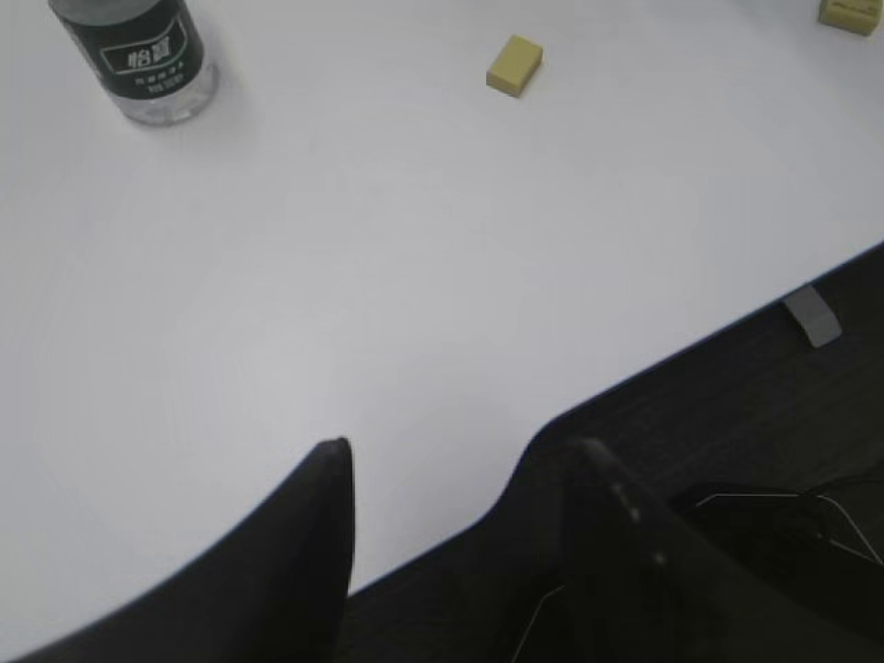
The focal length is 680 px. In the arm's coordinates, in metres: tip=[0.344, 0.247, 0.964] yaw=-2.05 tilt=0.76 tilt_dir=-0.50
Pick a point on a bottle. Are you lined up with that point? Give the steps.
Bottle: at (142, 57)
Going straight down, the gripper lands at: (441, 555)
Offset right in the picture ≈ -0.144 m
Offset up in the picture ≈ 0.219 m
Picture right, in the arm's axes = (cos(yaw), sin(yaw)) = (cos(-2.05), sin(-2.05)) = (-0.461, -0.887)
Picture up, in the arm's axes = (-sin(yaw), cos(yaw)) = (0.887, -0.461)
Move = offset right * picture right + offset up * picture up = -0.144 * (-0.461, -0.887) + 0.219 * (0.887, -0.461) = (0.261, 0.027) m
Goal = tip + move = (0.344, 0.247) + (0.261, 0.027) = (0.605, 0.274) m
Length of the move = sqrt(0.261^2 + 0.027^2) = 0.262 m
Lined up (within 0.02 m)? 0.262 >= 0.02, so no
